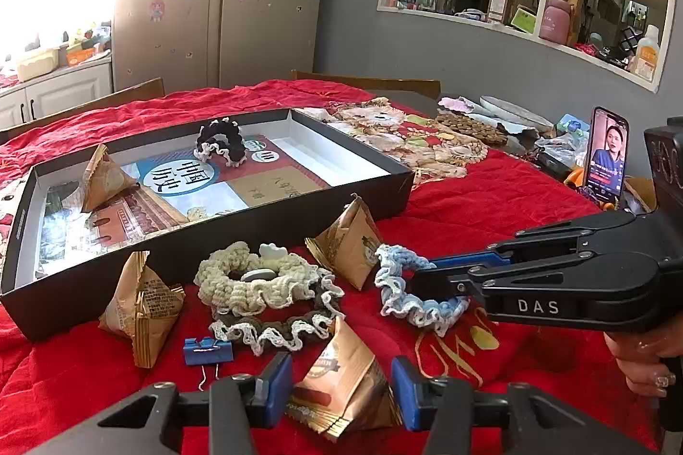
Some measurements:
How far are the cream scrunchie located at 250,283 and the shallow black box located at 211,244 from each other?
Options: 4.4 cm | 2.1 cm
4.4 cm
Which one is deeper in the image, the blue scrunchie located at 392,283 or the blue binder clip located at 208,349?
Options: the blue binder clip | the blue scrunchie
the blue scrunchie
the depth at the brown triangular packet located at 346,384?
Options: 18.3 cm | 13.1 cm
13.1 cm
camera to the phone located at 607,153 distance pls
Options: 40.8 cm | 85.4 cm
40.8 cm
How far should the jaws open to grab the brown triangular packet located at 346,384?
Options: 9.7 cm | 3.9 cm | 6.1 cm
3.9 cm
